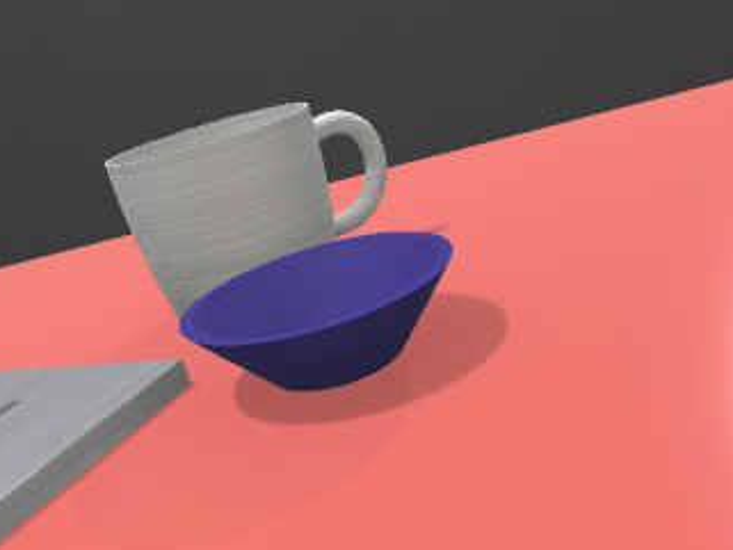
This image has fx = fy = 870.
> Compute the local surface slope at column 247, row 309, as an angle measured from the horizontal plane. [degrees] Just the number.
50
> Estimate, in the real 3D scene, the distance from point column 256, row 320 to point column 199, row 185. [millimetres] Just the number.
56
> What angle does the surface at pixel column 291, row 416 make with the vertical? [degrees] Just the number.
90
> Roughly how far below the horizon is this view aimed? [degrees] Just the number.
17
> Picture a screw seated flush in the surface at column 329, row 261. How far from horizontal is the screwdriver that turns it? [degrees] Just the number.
40
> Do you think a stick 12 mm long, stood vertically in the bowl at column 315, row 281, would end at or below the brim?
Yes
